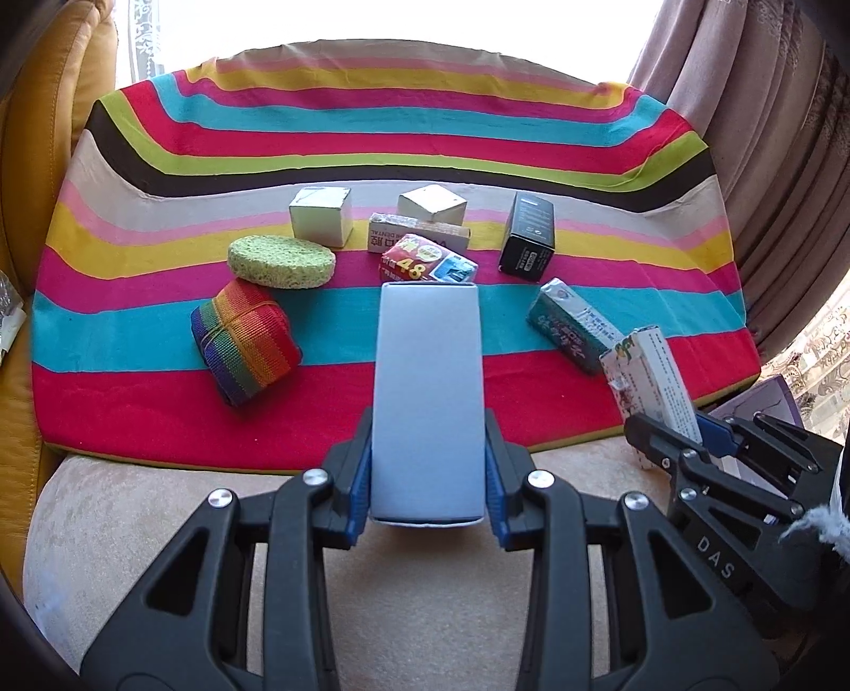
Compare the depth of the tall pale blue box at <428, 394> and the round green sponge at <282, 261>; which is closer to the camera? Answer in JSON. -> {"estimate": "tall pale blue box"}
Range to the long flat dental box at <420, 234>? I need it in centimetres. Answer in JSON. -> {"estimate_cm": 24.0}
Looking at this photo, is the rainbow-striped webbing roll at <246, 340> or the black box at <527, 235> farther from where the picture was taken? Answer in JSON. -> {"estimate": "black box"}
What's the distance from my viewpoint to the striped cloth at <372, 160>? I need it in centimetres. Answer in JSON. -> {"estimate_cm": 37.0}
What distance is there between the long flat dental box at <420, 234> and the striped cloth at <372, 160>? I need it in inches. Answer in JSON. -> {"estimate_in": 8.0}
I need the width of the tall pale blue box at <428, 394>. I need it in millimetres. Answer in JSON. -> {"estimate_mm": 35}
